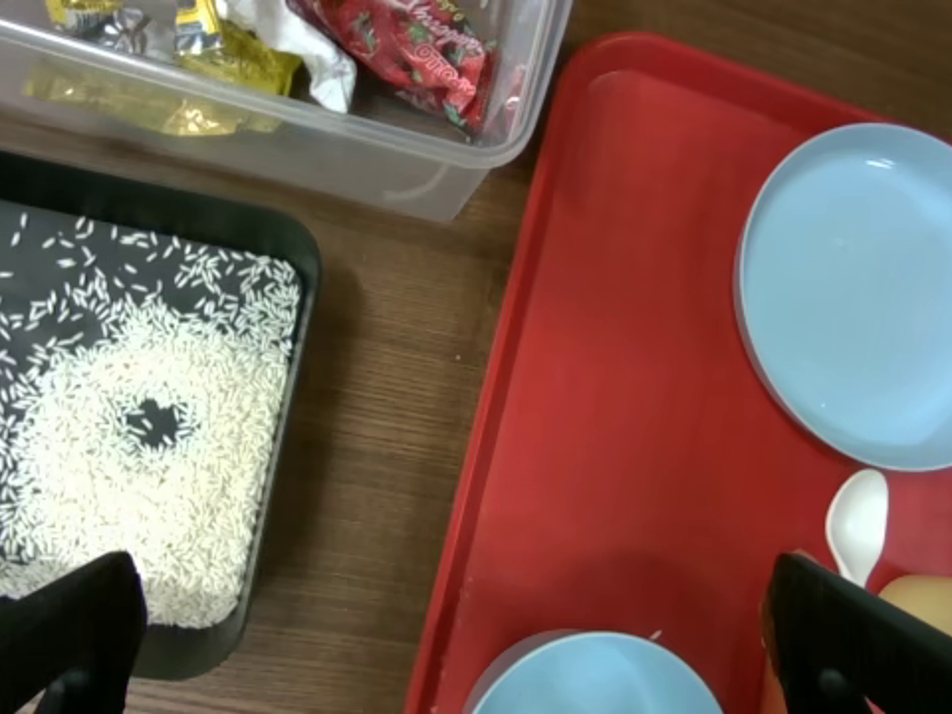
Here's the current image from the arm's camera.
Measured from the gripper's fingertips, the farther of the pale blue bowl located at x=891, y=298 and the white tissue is the pale blue bowl.
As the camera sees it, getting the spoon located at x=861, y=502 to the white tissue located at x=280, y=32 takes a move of 282 millimetres left, 216 millimetres up and 44 millimetres back.
